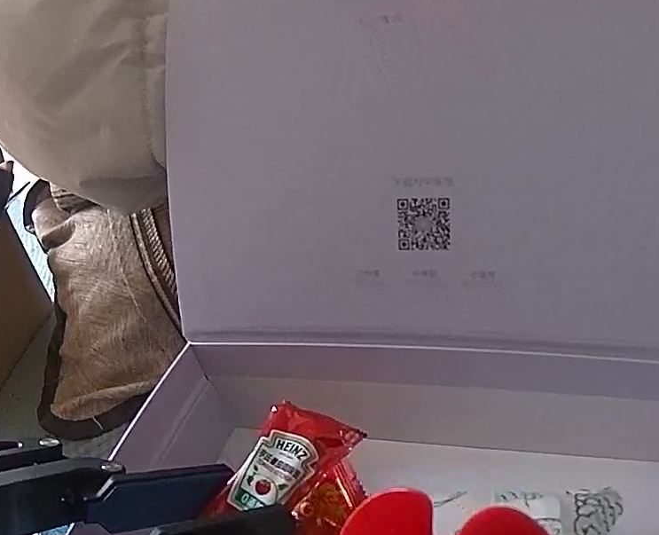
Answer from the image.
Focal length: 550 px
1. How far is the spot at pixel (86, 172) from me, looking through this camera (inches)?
About 9.5 inches
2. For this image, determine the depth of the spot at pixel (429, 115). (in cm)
About 18.5 centimeters
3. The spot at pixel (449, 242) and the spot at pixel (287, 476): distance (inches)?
About 3.9 inches
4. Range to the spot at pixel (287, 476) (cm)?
About 17.6 centimeters
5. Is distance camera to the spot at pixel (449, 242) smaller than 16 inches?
Yes
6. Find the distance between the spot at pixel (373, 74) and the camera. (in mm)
About 191 millimeters
